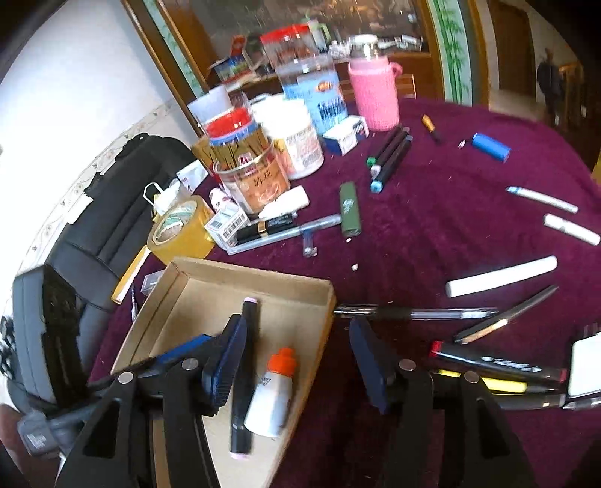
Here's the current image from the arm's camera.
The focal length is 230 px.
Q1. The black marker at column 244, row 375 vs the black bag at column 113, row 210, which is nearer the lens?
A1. The black marker.

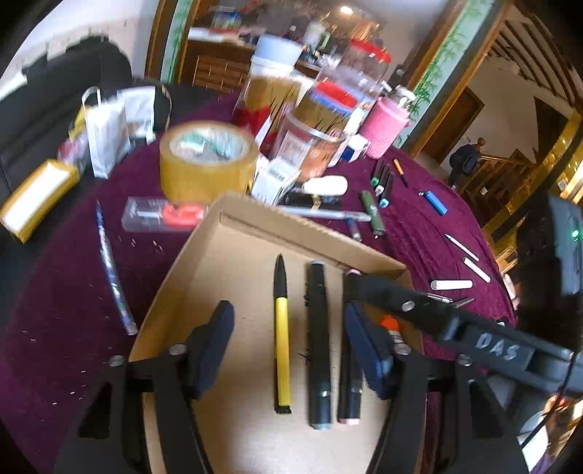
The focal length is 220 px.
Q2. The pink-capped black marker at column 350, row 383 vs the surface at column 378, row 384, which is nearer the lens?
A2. The surface at column 378, row 384.

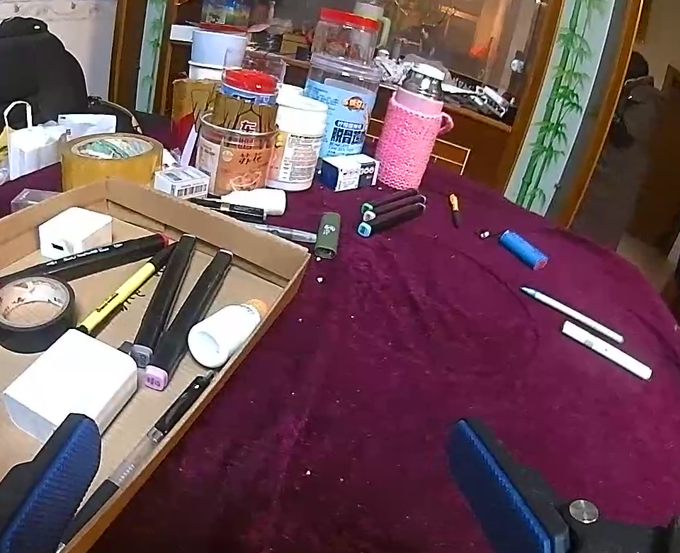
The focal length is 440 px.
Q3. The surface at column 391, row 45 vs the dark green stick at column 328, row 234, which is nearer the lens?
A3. The dark green stick at column 328, row 234.

